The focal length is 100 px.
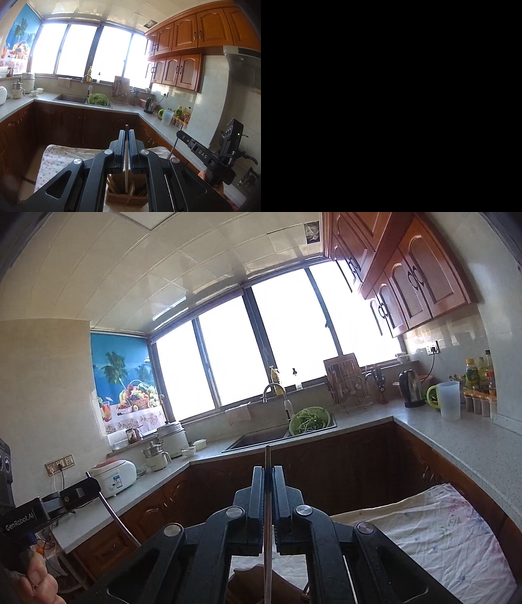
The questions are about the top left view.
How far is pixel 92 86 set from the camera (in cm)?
162.4

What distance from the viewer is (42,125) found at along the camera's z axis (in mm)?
1011

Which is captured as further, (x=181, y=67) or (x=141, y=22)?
(x=141, y=22)

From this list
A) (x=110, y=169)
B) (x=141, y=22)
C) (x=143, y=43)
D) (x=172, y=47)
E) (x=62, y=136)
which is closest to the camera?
(x=110, y=169)

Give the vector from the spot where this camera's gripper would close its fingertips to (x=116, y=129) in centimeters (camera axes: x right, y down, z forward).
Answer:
(-12.1, 27.8, 122.2)

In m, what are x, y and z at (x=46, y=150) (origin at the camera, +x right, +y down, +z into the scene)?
(-0.427, 0.237, 0.381)

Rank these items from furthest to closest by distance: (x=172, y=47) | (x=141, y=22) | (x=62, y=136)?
1. (x=141, y=22)
2. (x=62, y=136)
3. (x=172, y=47)

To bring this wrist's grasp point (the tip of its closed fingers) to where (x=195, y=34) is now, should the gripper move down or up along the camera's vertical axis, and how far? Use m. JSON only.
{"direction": "up", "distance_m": 0.786}

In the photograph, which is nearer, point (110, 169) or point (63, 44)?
point (110, 169)

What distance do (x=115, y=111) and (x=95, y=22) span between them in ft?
5.83

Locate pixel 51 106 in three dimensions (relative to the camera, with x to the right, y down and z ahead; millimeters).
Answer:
(-909, -11, 999)

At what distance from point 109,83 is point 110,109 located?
2.340ft

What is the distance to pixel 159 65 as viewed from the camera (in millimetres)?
1465

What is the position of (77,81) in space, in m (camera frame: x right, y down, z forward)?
(-0.796, -0.421, 1.525)

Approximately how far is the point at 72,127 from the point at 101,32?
1788 millimetres

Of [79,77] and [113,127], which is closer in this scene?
[113,127]

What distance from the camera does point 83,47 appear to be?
5.119ft

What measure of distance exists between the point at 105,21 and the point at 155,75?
149.4cm

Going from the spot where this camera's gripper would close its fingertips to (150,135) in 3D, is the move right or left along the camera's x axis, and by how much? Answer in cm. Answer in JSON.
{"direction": "right", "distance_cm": 26.8}

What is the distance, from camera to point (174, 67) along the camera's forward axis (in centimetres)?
116.0

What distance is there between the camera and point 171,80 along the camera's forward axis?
3.962ft

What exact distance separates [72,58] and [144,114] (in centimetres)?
162.3

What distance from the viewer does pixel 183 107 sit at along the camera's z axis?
4.168 ft

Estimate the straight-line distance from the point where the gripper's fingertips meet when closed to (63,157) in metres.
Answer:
0.47

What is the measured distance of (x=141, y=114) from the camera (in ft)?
4.31

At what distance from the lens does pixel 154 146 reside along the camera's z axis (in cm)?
94.1

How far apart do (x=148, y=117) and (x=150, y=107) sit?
9.61 inches
